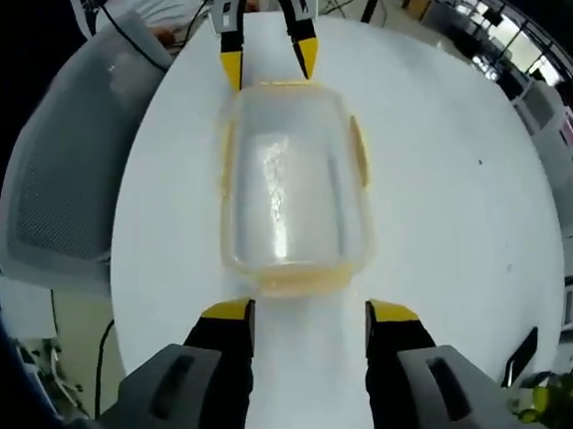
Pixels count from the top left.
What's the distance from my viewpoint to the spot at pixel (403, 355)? Around 5.5 cm.
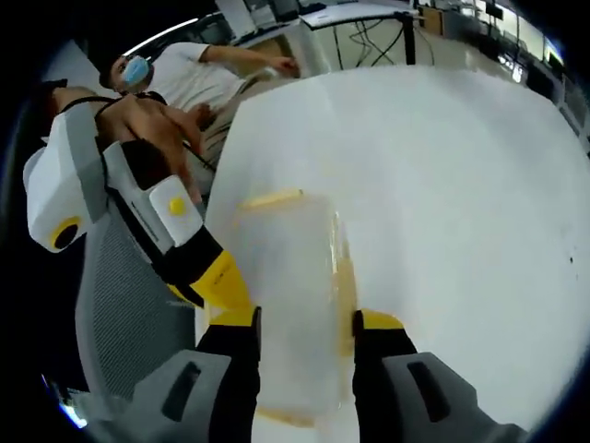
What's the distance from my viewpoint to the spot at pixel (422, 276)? Around 15.9 cm.
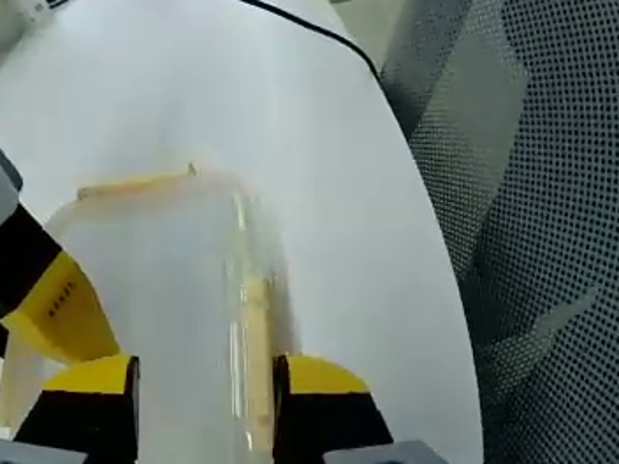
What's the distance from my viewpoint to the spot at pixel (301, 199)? Around 23.3 cm.
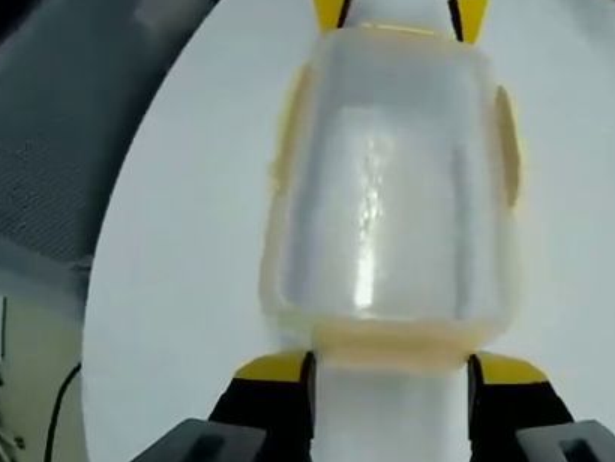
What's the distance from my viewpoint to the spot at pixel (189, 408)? Around 17.8 cm.
